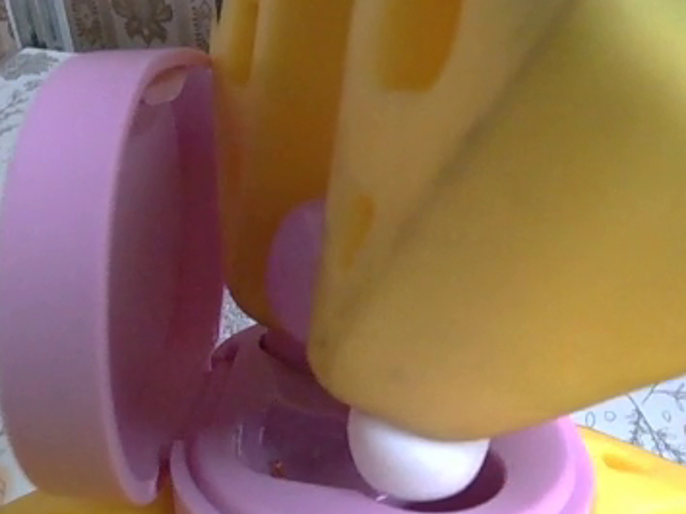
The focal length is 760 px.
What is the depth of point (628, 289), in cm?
4.2
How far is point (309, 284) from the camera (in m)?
0.065
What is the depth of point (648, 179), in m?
0.036
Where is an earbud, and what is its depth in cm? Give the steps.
Pixel: (415, 456)
Opposite edges: (351, 450), (474, 477)
Size in pixels = √((474 − 351)² + (477 − 450)²) = 126 px
Actual size ≈ 1.0 cm
Distance = focal length × actual size ÷ size in pixels = 760 × 1.0 ÷ 126 = 6.0 cm
